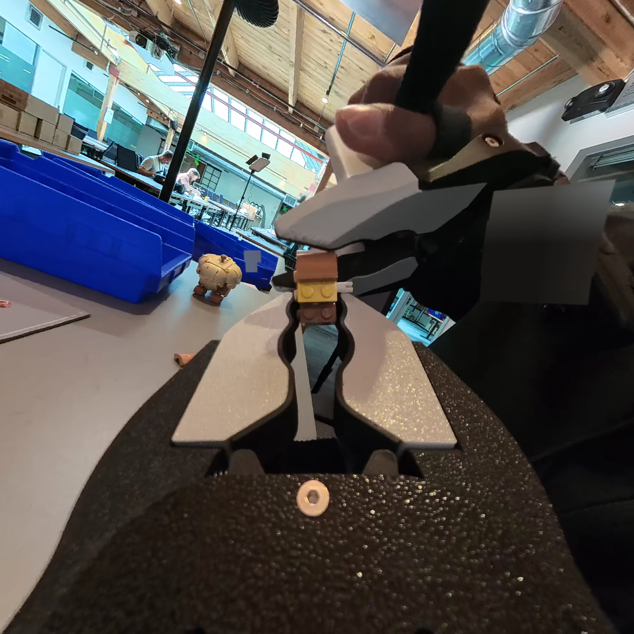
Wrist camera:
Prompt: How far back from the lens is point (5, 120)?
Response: 1862 mm.

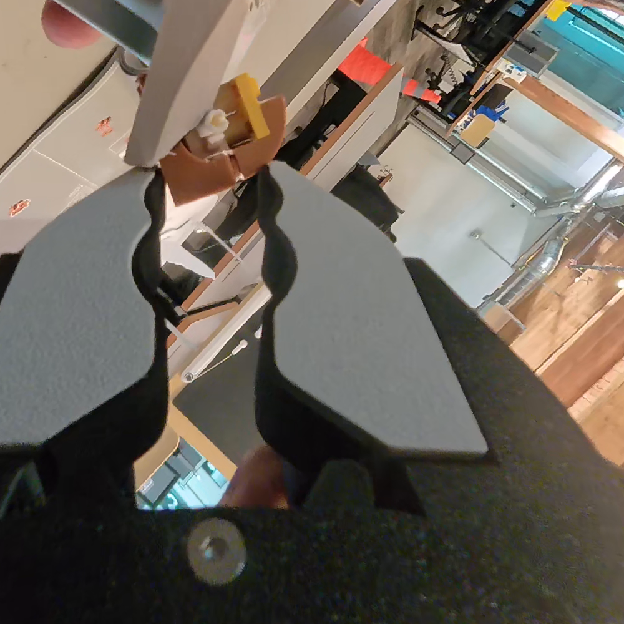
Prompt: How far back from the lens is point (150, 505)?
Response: 2897 mm.

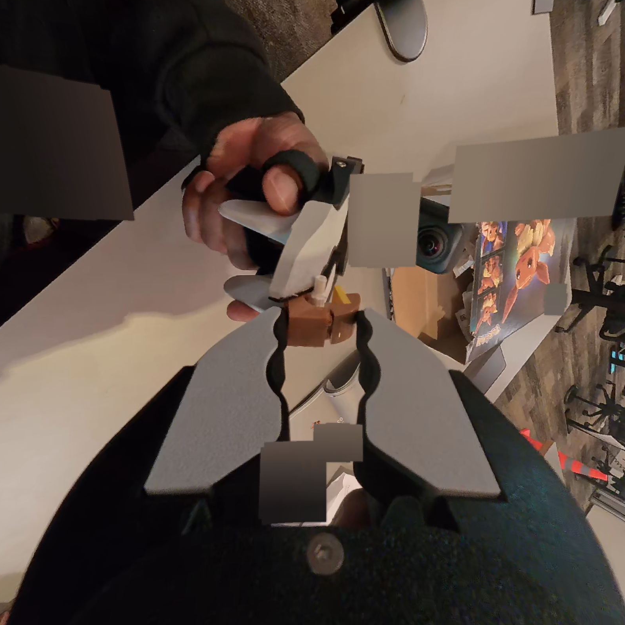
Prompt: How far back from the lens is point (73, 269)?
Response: 273 mm.

